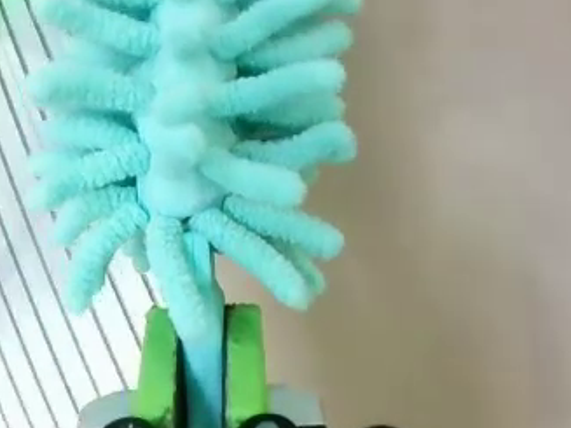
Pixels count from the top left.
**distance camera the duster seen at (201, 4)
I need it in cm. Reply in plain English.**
About 11.0 cm.

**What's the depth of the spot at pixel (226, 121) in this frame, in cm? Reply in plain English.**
It's 11.6 cm away.

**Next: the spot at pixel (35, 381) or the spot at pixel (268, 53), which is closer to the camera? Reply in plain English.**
It looks like the spot at pixel (268, 53) is nearer.

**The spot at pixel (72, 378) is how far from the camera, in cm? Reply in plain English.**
Somewhere near 53.0 cm.

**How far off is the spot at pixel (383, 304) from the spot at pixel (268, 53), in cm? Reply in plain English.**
Straight line: 22.0 cm.

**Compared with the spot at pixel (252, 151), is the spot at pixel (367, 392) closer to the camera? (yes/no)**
No.

